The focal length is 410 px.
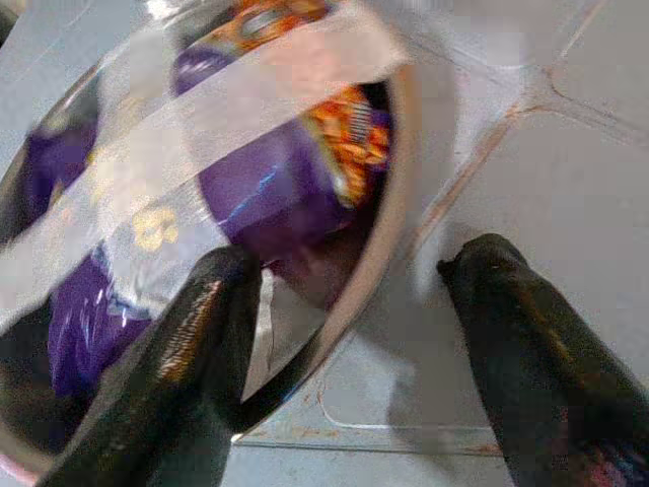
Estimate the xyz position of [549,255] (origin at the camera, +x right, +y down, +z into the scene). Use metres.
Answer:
(0.054, 0.004, 0.097)

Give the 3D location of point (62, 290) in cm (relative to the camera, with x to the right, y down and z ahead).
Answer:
(-7.2, 1.5, 11.2)

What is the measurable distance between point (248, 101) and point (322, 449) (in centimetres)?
8.9

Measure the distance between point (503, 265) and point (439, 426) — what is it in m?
0.038

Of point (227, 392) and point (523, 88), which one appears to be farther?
point (523, 88)

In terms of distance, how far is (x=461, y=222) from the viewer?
0.352ft

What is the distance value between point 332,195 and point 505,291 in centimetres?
4.4

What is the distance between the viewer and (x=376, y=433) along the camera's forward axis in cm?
9.3

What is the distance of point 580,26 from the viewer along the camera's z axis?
119mm

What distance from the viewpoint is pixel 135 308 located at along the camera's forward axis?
0.104 metres

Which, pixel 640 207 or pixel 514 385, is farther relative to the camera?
pixel 640 207

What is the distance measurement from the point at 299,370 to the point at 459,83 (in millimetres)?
98

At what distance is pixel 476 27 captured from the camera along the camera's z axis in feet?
0.431

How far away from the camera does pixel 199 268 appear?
8.3 centimetres

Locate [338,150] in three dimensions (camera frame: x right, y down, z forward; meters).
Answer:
(0.003, -0.021, 0.098)

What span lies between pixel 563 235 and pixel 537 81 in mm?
48

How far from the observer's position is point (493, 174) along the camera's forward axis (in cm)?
11.0

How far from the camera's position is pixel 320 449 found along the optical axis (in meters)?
0.097

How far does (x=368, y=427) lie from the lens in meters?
0.095

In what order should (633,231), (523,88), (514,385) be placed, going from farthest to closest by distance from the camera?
(523,88) → (633,231) → (514,385)

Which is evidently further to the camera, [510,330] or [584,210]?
[584,210]

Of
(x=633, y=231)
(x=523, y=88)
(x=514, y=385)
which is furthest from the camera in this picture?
(x=523, y=88)

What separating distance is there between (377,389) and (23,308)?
4.03 inches
